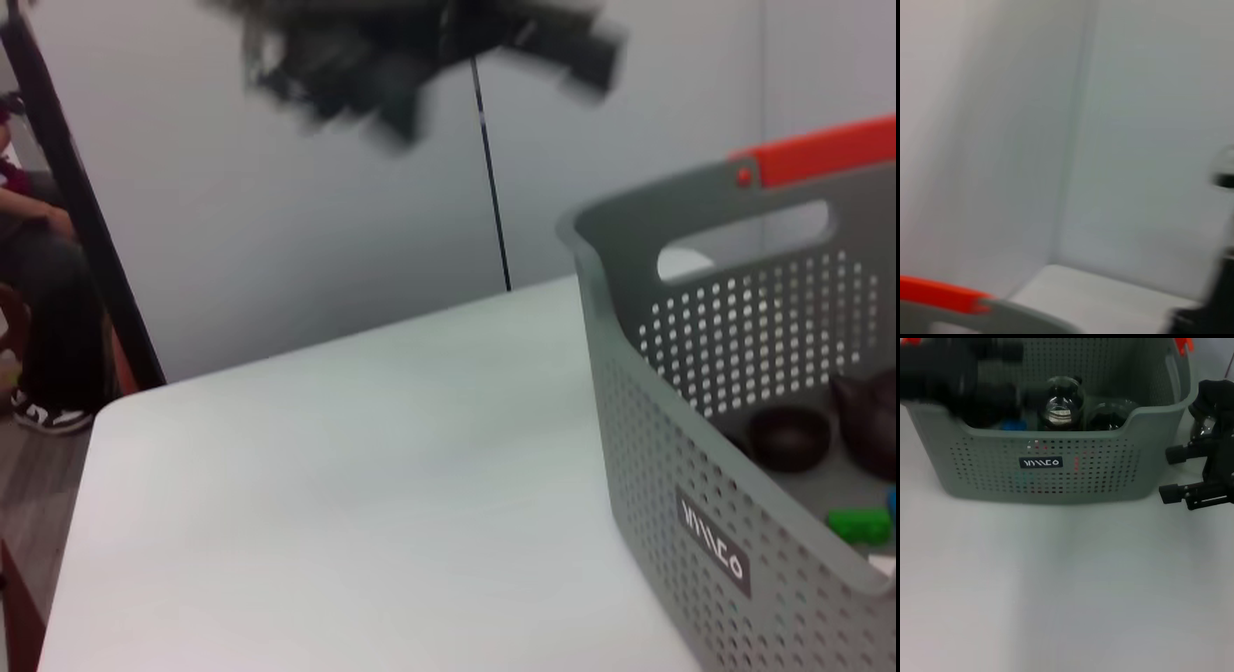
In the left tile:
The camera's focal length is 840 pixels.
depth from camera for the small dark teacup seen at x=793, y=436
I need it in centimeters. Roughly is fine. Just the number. 54
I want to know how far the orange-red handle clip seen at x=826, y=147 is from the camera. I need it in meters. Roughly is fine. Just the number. 0.49
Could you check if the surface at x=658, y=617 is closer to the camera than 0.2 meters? No.
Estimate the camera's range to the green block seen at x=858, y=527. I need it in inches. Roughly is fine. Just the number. 19
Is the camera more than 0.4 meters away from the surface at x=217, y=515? Yes.
